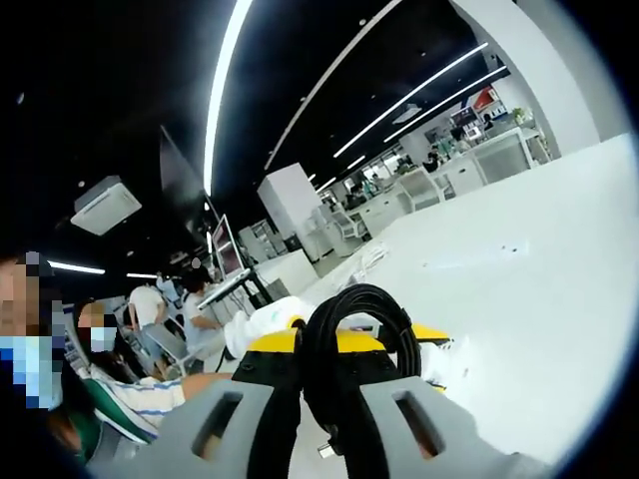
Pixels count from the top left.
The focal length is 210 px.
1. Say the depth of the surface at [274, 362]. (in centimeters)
7.6 cm
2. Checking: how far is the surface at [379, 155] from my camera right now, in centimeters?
491.8 cm
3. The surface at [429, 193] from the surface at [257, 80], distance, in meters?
2.497 m
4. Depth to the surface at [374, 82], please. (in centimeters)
290.4 cm
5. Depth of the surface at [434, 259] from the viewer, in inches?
14.7 in
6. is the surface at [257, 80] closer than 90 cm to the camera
No
